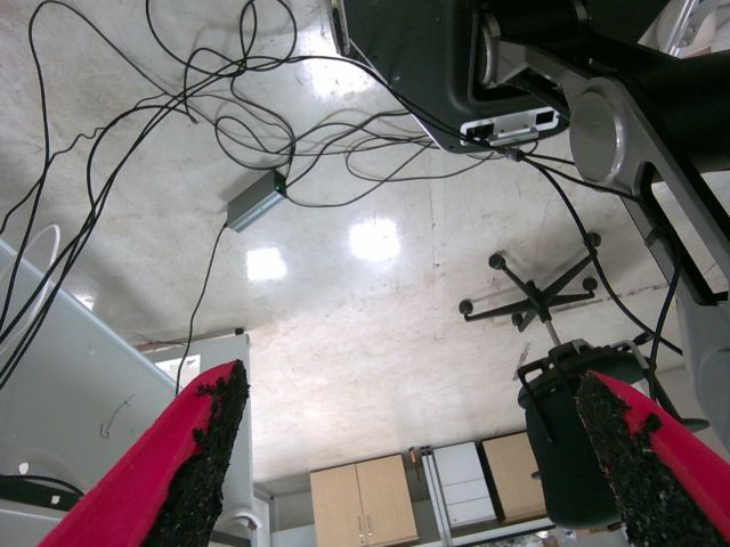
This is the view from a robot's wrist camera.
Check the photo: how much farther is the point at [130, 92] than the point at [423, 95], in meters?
0.21m

